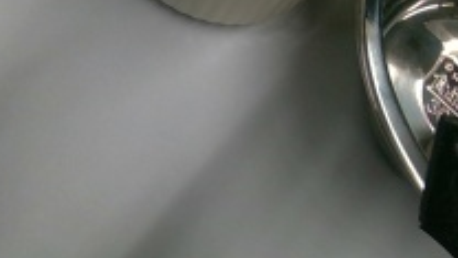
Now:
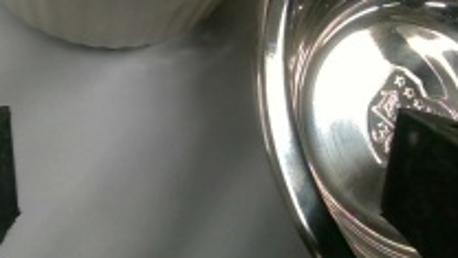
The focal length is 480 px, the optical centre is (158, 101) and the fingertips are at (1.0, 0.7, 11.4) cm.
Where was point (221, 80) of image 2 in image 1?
[309, 59]
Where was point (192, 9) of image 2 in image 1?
out of view
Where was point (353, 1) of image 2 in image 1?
[413, 0]
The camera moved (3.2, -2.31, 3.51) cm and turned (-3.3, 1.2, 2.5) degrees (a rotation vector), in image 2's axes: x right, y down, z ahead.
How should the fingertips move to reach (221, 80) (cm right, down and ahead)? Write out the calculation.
Match in image 1: (309, 59)
Lens distortion: small
With the camera's turn undone = (309, 59) rotated by (3.3, -1.2, -2.5) degrees = (296, 25)
Shift in x = 296 - 221 = 75 px
Pixels from centre = 296 - 158 = 138 px
Depth = (focal length * move right - pixels from centre * move ahead) / shift = (480 * 3.2 - 138 * 3.51) / 75 = (1536 - 484.38) / 75 = 1051.62 / 75 = 14.0 cm
Right of the camera = (x - centre x) * depth / focal length = (221 - 158) * 14.0 / 480 = 1.8 cm
Down from the camera = (y - centre y) * depth / focal length = (80 - 101) * 14.0 / 480 = -0.6 cm
Offset = (right, down, depth) - fingertips = (1.8, -0.6, 14.0) - (1.0, 0.7, 11.4) = (0.8, -1.3, 2.6) cm
Between the fingers? no
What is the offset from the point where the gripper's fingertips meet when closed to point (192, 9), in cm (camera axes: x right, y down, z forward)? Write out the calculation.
Match in image 1: out of view, so can't triangulate
Estimated depth ~ 12.0 cm
Right of the camera = (x - centre x) * depth / focal length = (192 - 158) * 12.0 / 480 = 0.8 cm
Down from the camera = (y - centre y) * depth / focal length = (9 - 101) * 12.0 / 480 = -2.3 cm
Offset = (right, down, depth) - fingertips = (0.8, -2.3, 12.0) - (1.0, 0.7, 11.4) = (-0.2, -3.0, 0.6) cm
Between the fingers? no
